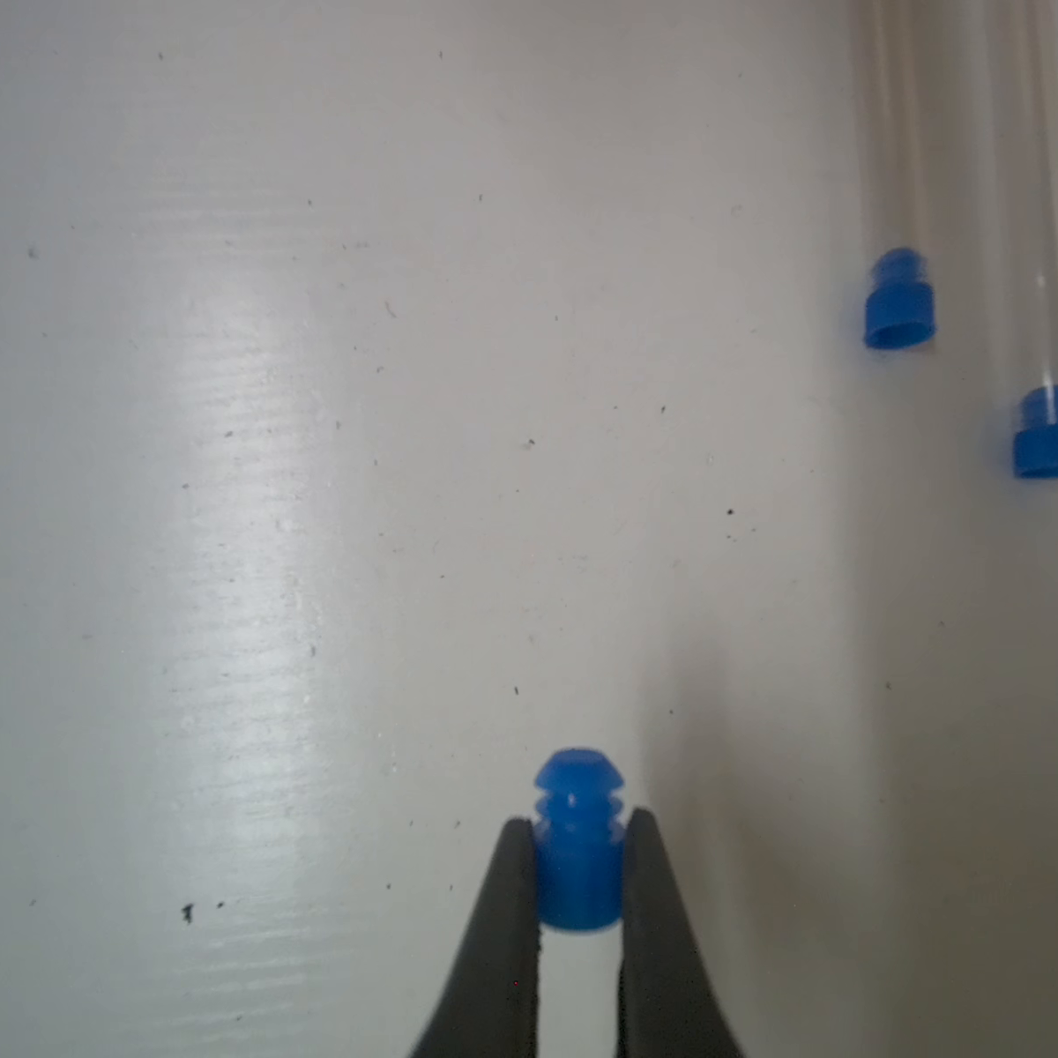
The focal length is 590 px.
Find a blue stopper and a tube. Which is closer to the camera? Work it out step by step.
Blue stopper: at (579, 831), depth ~ 8.8 cm
Tube: at (1050, 443), depth ~ 15.0 cm
Compare the depths: 8.8 < 15.0
Closer: blue stopper
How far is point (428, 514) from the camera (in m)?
0.147
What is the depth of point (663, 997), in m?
0.063
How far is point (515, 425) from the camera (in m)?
0.150
